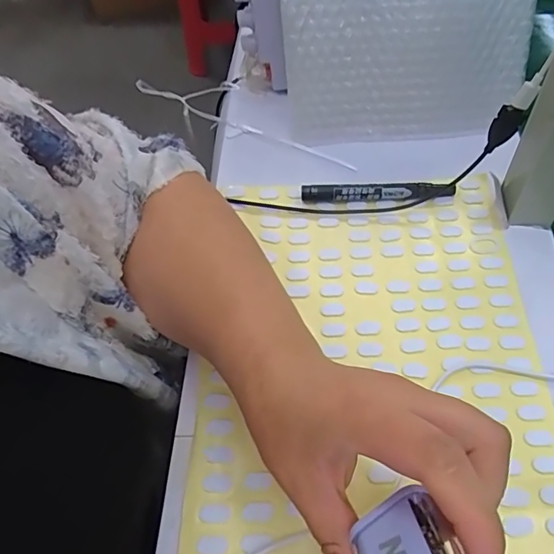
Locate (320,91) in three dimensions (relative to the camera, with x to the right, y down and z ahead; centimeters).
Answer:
(4.0, -16.6, 44.1)

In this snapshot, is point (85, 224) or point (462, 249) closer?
point (85, 224)

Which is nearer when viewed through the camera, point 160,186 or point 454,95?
point 160,186

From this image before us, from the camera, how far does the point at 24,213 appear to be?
238 millimetres

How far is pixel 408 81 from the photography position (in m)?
0.435

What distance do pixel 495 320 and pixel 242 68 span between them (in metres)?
0.374

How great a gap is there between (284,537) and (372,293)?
0.179 meters

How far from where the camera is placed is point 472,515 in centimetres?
14.6

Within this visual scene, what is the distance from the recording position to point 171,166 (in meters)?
0.352

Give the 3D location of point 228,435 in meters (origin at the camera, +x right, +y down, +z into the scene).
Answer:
(-0.031, 0.102, 0.315)

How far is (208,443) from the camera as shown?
0.313 meters

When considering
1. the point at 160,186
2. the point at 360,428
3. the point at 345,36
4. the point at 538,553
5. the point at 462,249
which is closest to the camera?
the point at 360,428

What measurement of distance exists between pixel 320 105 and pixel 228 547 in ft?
1.188

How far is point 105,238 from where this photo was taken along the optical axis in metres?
0.295

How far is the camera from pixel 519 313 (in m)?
0.342

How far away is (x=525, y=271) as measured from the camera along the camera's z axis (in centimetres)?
37.7

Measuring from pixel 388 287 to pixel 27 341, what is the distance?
23.8 cm

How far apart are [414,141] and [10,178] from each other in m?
0.347

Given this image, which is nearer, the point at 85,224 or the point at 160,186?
the point at 85,224

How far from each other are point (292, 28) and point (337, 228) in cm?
16.5

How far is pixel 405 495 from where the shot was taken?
0.181 metres

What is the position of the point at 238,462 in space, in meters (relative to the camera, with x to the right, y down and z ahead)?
(-0.024, 0.116, 0.305)

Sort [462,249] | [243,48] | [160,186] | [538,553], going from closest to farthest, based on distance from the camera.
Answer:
1. [538,553]
2. [160,186]
3. [462,249]
4. [243,48]
